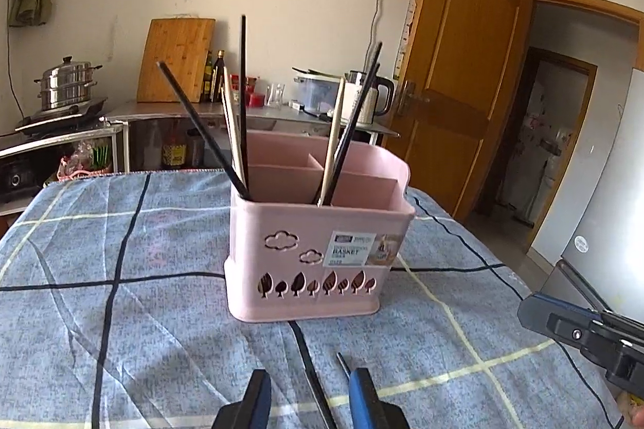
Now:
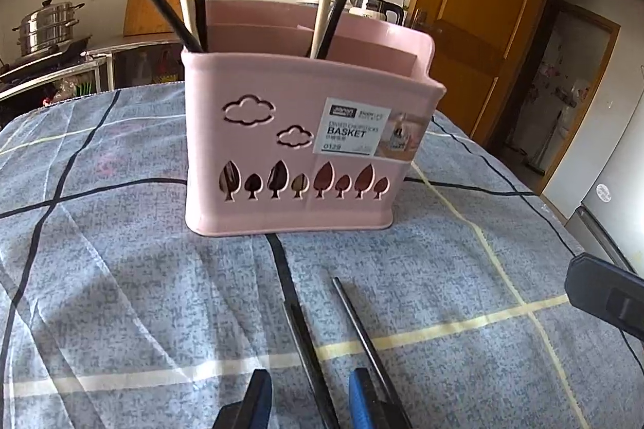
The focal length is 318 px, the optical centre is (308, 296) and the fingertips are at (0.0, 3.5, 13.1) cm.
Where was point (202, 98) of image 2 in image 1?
[250, 232]
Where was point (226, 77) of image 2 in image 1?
[267, 220]
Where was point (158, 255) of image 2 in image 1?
[216, 336]
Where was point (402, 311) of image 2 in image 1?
[384, 374]
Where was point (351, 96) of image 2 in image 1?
[349, 228]
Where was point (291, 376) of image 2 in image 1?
[312, 417]
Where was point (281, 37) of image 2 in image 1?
[299, 175]
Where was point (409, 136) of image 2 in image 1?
[389, 249]
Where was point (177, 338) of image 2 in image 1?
[236, 393]
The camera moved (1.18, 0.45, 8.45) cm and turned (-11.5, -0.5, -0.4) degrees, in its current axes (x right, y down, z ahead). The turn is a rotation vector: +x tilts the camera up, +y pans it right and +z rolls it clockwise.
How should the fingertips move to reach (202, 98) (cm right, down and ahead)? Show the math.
In image 1: (250, 232)
Lens distortion: too large to triangulate
Depth: about 12.3 cm
Right of the camera: about -5.0 cm
Down from the camera: about -9.4 cm
From the fingertips = (right, down, depth) - fingertips = (-5.0, -9.4, 12.3) - (0.0, 3.5, 13.1) = (-5.0, -12.9, -0.8) cm
Between the fingers? no
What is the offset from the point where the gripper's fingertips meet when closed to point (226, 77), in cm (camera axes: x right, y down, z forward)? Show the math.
In image 1: (267, 220)
Lens distortion: too large to triangulate
Depth: about 11.6 cm
Right of the camera: about -3.7 cm
Down from the camera: about -10.0 cm
From the fingertips = (right, down, depth) - fingertips = (-3.7, -10.0, 11.6) - (0.0, 3.5, 13.1) = (-3.7, -13.5, -1.5) cm
Between the fingers? no
